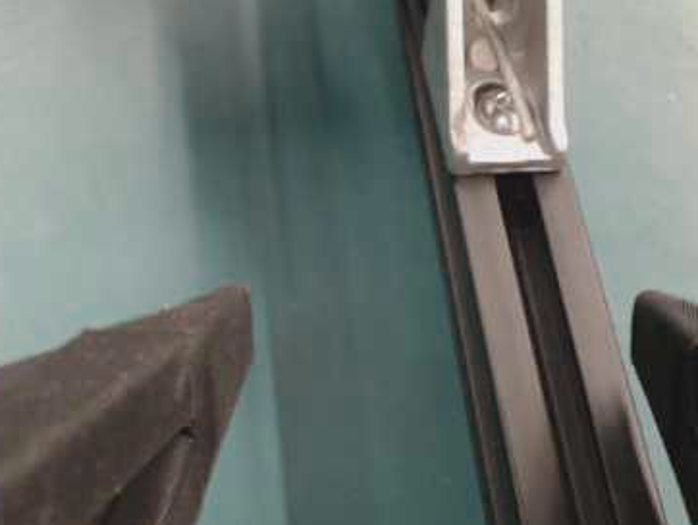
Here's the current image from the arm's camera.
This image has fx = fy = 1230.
- Distance to point (195, 105) exceeds distance to point (536, 209) by how much?
- Approx. 54 millimetres.
- Give the depth of the fitting at (498, 82) relative to the camera.
- Approx. 202 millimetres.
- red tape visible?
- No.
- Measured from the camera, is point (83, 80) farther than point (600, 471)?
- Yes.
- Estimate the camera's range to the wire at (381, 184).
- I can't find the wire in this picture.
- Point to the rail.
- (531, 388)
